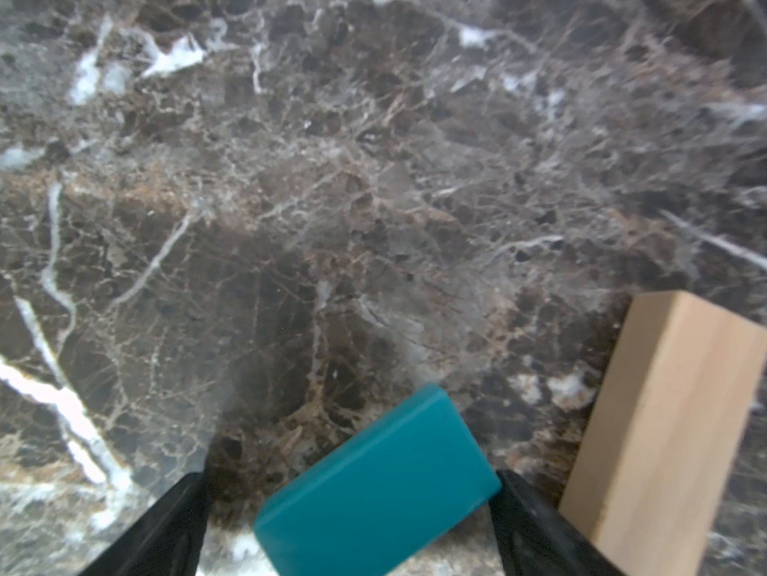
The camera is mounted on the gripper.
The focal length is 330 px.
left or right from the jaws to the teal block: right
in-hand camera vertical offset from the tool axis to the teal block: up by 0.015 meters
